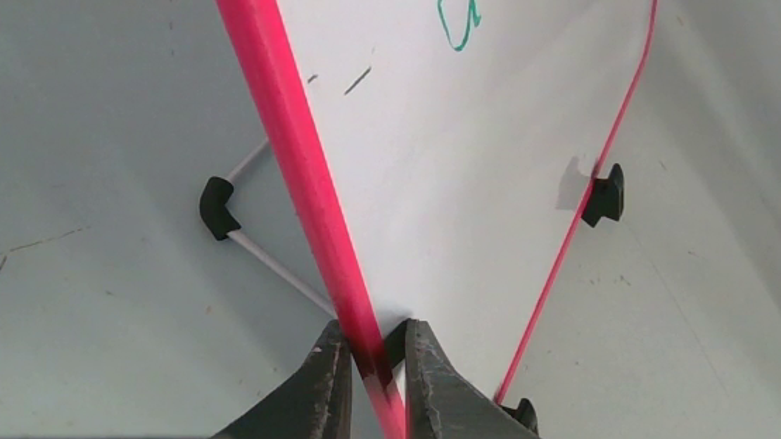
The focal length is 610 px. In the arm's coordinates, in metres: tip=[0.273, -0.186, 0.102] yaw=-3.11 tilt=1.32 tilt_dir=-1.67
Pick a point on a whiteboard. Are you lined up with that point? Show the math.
Whiteboard: at (439, 40)
Spot straight below the gripper: (273, 406)
Gap right in the picture ~ -0.008 m (as if seen from straight overhead; perspective puts the point's pixel right of the landing spot)
Gap up in the picture ~ 0.050 m
Picture right, in the arm's axes = (cos(yaw), sin(yaw)) = (cos(-3.11), sin(-3.11)) = (-1.000, -0.032)
Picture up, in the arm's axes = (-sin(yaw), cos(yaw)) = (0.032, -1.000)
Move = gap right * picture right + gap up * picture up = -0.008 * (-1.000, -0.032) + 0.050 * (0.032, -1.000) = (0.010, -0.050) m
Target = tip + move = (0.273, -0.186) + (0.010, -0.050) = (0.283, -0.236) m
Distance to move = sqrt(0.010**2 + (-0.050)**2) = 0.051 m
Lined up (within 0.02 m)? 0.051 >= 0.02, so no
